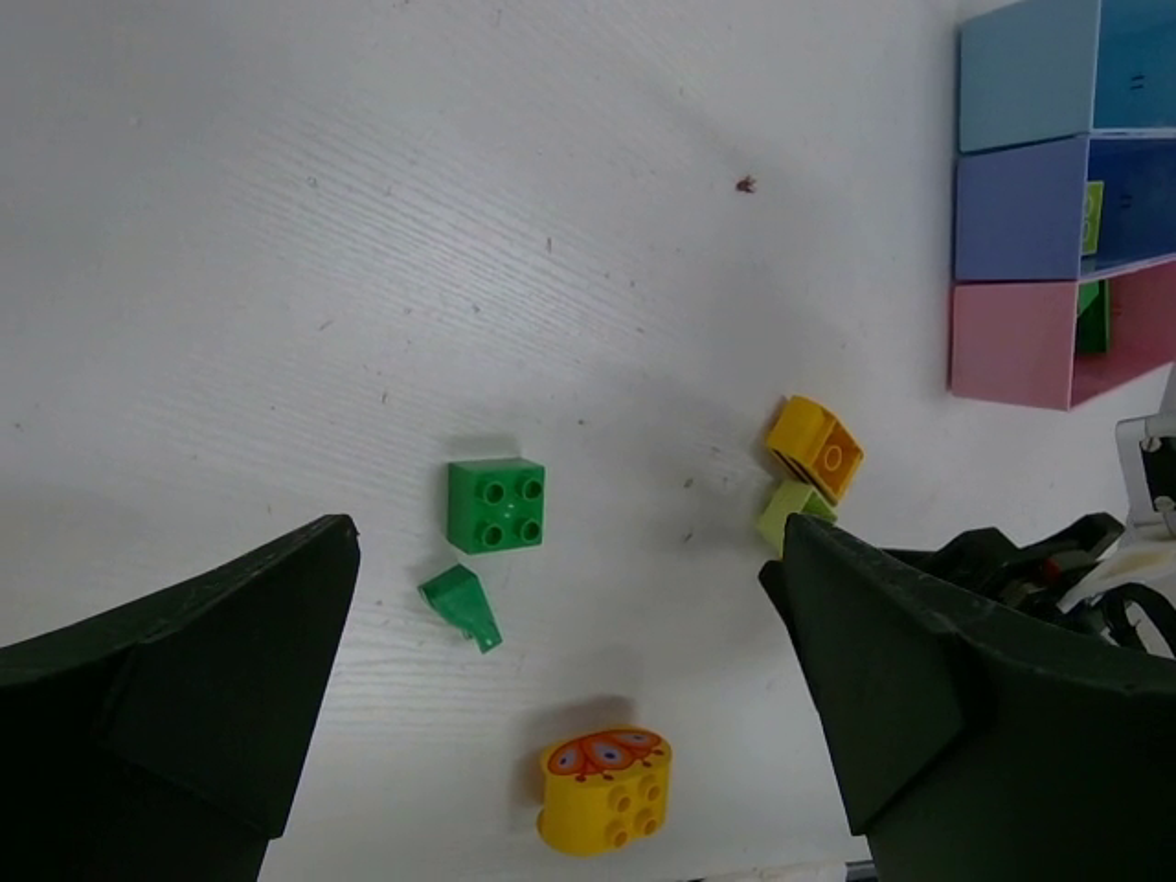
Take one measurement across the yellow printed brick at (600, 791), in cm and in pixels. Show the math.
Actual size ≈ 5.7 cm
Endpoints: (542, 791), (669, 791)
Size in the image = 669 - 542 = 127 px
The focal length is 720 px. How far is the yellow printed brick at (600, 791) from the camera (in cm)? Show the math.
Depth = focal length × actual size / size in the image = 720 × 5.7 / 127 = 32.3 cm
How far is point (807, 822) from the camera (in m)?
0.45
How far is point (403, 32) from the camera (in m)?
0.24
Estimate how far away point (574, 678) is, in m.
0.32
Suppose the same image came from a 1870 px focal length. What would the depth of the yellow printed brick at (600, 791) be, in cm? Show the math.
Depth = focal length × actual size / size in the image = 1870 × 5.7 / 127 = 83.9 cm
